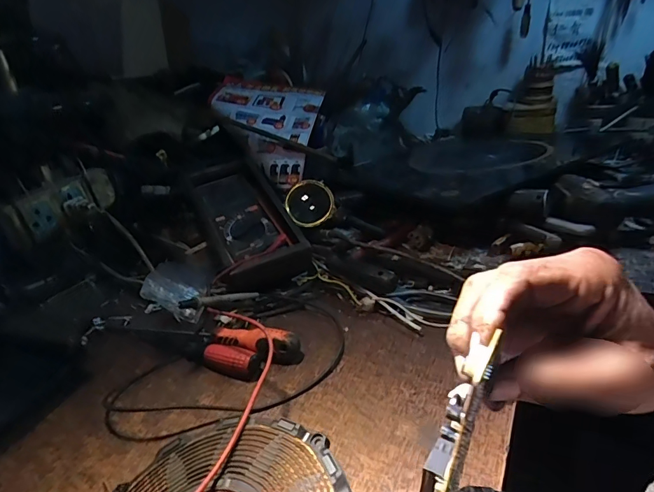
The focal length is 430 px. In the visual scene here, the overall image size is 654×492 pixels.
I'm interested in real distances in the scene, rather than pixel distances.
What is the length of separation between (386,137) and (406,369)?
61.4 centimetres

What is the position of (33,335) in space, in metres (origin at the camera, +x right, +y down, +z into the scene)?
(-0.327, 0.100, 0.480)

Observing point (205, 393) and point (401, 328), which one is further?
point (401, 328)

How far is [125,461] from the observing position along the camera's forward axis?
1.100ft

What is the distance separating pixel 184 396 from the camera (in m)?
0.395

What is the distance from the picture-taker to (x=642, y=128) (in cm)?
76.2

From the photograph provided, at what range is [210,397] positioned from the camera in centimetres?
38.8

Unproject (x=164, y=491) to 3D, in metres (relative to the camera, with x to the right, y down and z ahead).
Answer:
(-0.102, 0.154, 0.271)

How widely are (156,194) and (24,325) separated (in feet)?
0.806

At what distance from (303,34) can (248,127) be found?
0.345 meters

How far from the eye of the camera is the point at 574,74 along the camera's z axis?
2.858ft

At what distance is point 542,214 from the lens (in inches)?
20.32

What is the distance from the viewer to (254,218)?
579mm

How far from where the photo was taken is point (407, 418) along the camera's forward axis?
356mm

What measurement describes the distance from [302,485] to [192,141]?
2.173 ft

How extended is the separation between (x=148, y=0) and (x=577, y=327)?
2.983 ft

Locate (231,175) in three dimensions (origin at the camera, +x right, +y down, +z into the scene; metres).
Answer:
(-0.139, -0.103, 0.631)

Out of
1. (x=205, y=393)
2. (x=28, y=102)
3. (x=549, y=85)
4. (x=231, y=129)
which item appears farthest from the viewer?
(x=549, y=85)

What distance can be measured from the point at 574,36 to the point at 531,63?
10.1 centimetres

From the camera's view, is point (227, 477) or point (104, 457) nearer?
point (227, 477)

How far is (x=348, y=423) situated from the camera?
35.4 cm

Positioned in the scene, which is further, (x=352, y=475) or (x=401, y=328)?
(x=401, y=328)

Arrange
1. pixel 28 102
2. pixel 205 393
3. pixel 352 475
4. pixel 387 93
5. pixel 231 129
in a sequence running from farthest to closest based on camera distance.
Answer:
pixel 387 93 → pixel 231 129 → pixel 28 102 → pixel 205 393 → pixel 352 475
